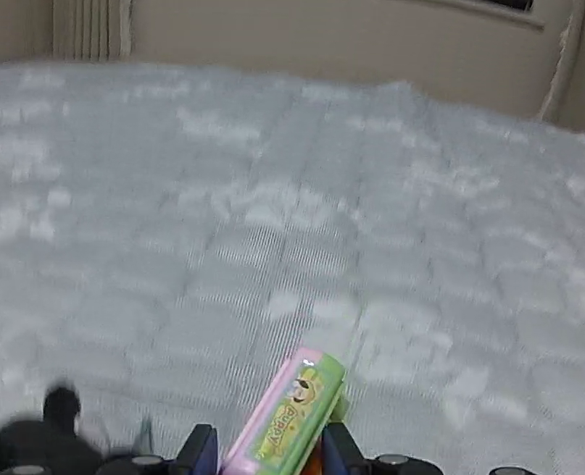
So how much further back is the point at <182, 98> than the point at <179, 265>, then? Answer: 48.2 cm behind.
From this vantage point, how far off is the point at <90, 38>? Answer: 193.2 cm or so.
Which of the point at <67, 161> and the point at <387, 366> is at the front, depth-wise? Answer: The point at <387, 366> is nearer the lens.
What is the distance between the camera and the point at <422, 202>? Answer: I'd say 62.1 cm.
